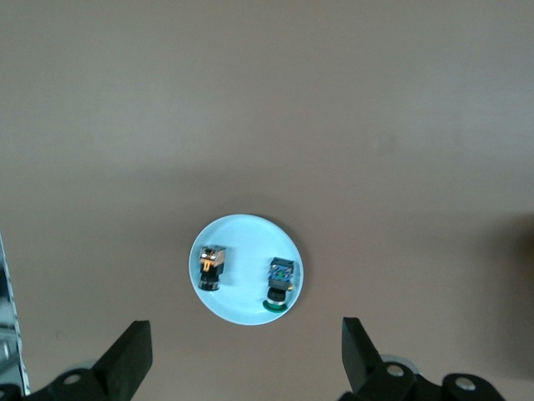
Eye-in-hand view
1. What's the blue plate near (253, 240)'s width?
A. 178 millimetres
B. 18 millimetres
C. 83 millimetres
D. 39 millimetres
A. 178 millimetres
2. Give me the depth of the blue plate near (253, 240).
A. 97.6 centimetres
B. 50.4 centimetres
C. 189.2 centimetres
B. 50.4 centimetres
